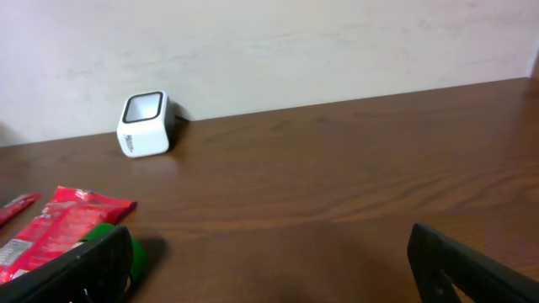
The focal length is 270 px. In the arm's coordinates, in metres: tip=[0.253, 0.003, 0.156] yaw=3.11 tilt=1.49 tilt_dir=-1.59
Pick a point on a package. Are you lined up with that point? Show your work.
Package: pixel (79, 209)
Spot straight below the gripper: below the picture
Error right in the picture: about -0.260 m
Error up in the picture: about 0.193 m
Picture right, in the arm's axes = (cos(yaw), sin(yaw)) = (cos(3.11), sin(3.11)) = (-1.000, 0.032)
Picture up, in the arm's axes = (-sin(yaw), cos(yaw)) = (-0.032, -1.000)
Move = error right * picture right + error up * picture up = -0.260 * (-1.000, 0.032) + 0.193 * (-0.032, -1.000) = (0.254, -0.201) m
New position = tip + move = (0.253, 0.003) + (0.254, -0.201) = (0.507, -0.198) m
Length of the move = sqrt(0.254^2 + (-0.201)^2) = 0.324 m
Lined up (within 0.02 m)? 0.324 >= 0.02, so no
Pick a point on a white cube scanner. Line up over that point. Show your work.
White cube scanner: pixel (145, 130)
Spot straight below the gripper: below the picture
Error right in the picture: about -0.237 m
Error up in the picture: about 0.370 m
Picture right, in the arm's axes = (cos(yaw), sin(yaw)) = (cos(3.11), sin(3.11)) = (-1.000, 0.032)
Picture up, in the arm's axes = (-sin(yaw), cos(yaw)) = (-0.032, -1.000)
Move = error right * picture right + error up * picture up = -0.237 * (-1.000, 0.032) + 0.370 * (-0.032, -1.000) = (0.225, -0.378) m
New position = tip + move = (0.253, 0.003) + (0.225, -0.378) = (0.478, -0.375) m
Length of the move = sqrt(0.225^2 + (-0.378)^2) = 0.440 m
Already lined up (within 0.02 m)? 0.440 >= 0.02, so no
